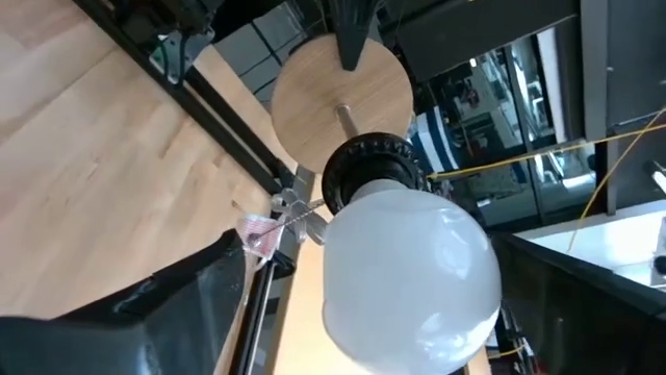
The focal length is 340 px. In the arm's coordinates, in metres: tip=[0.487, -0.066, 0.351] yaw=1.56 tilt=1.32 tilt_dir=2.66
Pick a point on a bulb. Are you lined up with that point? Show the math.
Bulb: at (412, 290)
Going straight down, the gripper lands at: (371, 246)
Error right in the picture ≈ 0.008 m
Error up in the picture ≈ -0.014 m
Picture right, in the arm's axes = (cos(yaw), sin(yaw)) = (cos(1.56), sin(1.56)) = (0.011, 1.000)
Picture up, in the arm's axes = (-sin(yaw), cos(yaw)) = (-1.000, 0.011)
Move = error right * picture right + error up * picture up = 0.008 * (0.011, 1.000) + (-0.014) * (-1.000, 0.011) = (0.014, 0.008) m
Target = tip + move = (0.487, -0.066) + (0.014, 0.008) = (0.501, -0.058) m
Distance to move = sqrt(0.014^2 + 0.008^2) = 0.016 m
Lined up (within 0.02 m)? 0.016 < 0.02, so yes
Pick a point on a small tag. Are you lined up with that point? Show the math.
Small tag: at (255, 224)
Going straight down, the gripper lands at: (371, 246)
Error right in the picture ≈ 0.108 m, ignoring height (the point only appears left of the landing spot because of the viewpoint)
Error up in the picture ≈ 0.123 m
Picture right, in the arm's axes = (cos(yaw), sin(yaw)) = (cos(1.56), sin(1.56)) = (0.011, 1.000)
Picture up, in the arm's axes = (-sin(yaw), cos(yaw)) = (-1.000, 0.011)
Move = error right * picture right + error up * picture up = 0.108 * (0.011, 1.000) + 0.123 * (-1.000, 0.011) = (-0.122, 0.109) m
Target = tip + move = (0.487, -0.066) + (-0.122, 0.109) = (0.365, 0.043) m
Distance to move = sqrt((-0.122)^2 + 0.109^2) = 0.164 m
Lined up (within 0.02 m)? 0.164 >= 0.02, so no
